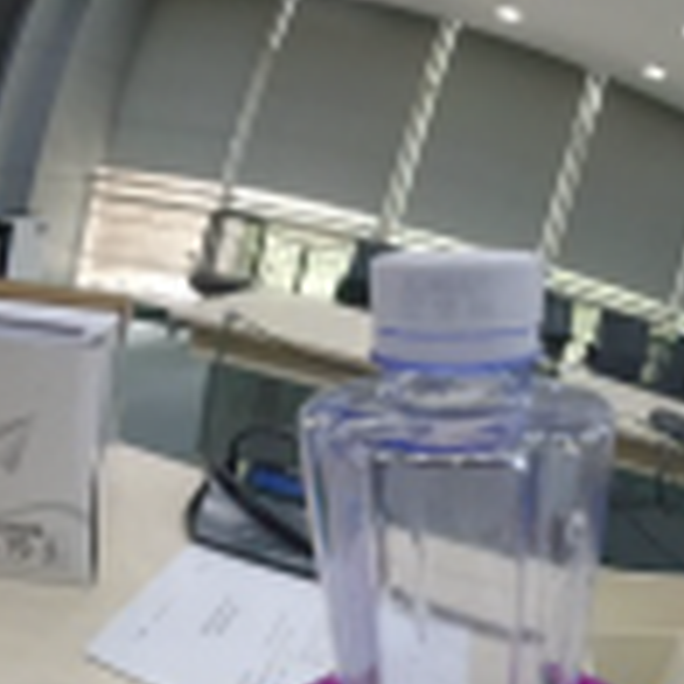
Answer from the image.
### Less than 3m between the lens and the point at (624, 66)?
No

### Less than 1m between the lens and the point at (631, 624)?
Yes

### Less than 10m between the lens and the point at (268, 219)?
Yes

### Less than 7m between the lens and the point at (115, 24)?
Yes

